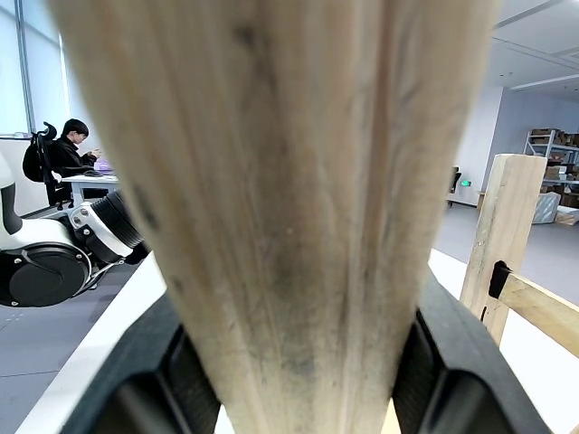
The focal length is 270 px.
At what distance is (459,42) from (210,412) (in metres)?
0.088

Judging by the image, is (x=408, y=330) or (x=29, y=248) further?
(x=29, y=248)

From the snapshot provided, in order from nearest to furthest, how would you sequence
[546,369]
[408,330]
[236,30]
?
[236,30] → [408,330] → [546,369]

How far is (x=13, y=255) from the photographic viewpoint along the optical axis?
22.9 cm

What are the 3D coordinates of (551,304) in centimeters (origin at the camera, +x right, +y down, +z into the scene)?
(17.7, 5.2, 19.2)

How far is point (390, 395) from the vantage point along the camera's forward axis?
6.9 cm

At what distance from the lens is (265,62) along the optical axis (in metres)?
0.038

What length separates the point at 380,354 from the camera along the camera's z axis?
0.061 m

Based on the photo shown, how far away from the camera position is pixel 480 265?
0.230 meters

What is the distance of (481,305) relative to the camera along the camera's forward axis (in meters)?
0.235

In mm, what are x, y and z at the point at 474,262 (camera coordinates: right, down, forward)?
(149, 27, 235)

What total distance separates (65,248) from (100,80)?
0.280 m

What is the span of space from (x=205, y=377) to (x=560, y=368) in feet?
1.423

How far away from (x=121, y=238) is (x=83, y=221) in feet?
0.118

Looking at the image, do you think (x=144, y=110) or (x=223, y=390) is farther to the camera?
(x=223, y=390)

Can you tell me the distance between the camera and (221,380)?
0.064 meters

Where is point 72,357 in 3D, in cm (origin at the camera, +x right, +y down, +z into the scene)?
(-25.3, 14.2, 30.5)

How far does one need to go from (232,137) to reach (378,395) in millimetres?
67

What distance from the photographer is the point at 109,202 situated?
0.273 m

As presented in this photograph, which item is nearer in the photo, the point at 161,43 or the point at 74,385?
the point at 161,43

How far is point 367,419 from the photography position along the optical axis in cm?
7.2

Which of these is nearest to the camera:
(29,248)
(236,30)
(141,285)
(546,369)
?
(236,30)

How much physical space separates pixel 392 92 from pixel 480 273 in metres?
0.243
